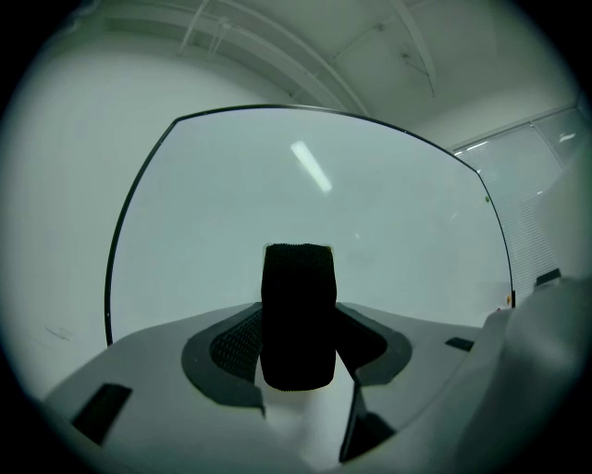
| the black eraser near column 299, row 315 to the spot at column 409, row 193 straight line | 264mm |
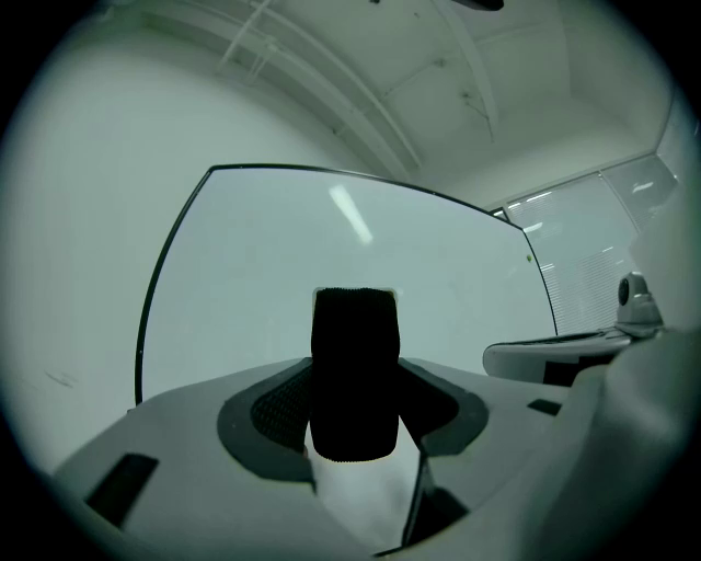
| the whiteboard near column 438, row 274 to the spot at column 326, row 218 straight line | 253mm |
